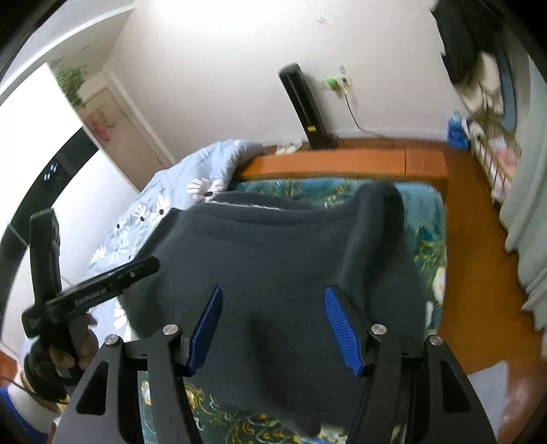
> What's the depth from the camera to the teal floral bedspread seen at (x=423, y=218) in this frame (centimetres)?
Somewhere near 34.3 centimeters.
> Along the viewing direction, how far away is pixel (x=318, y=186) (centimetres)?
Around 50.8 centimeters.
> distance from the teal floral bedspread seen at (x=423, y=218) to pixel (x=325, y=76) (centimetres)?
145.4 centimeters or so.
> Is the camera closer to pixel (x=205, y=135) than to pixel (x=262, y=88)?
No
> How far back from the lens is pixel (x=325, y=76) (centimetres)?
Looks like 121.4 centimeters.
